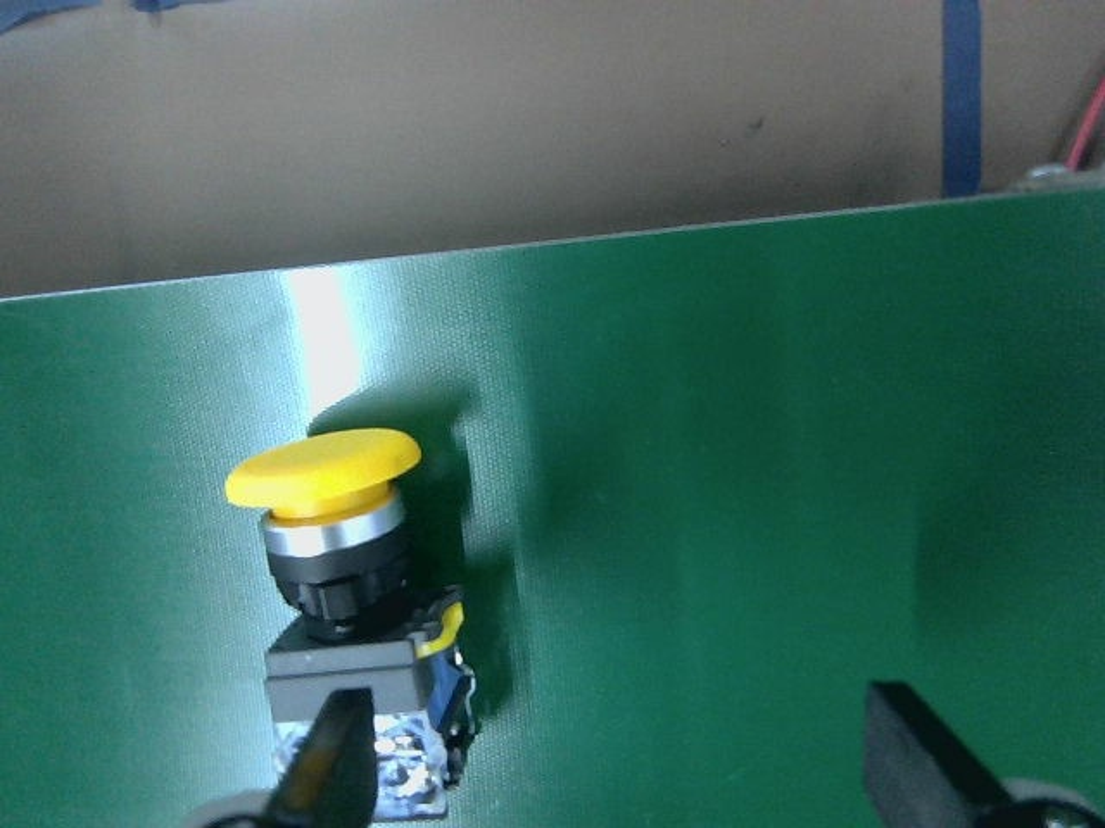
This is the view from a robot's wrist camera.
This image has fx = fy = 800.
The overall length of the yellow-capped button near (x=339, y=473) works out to 0.039m.
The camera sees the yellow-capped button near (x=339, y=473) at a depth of 0.159m.
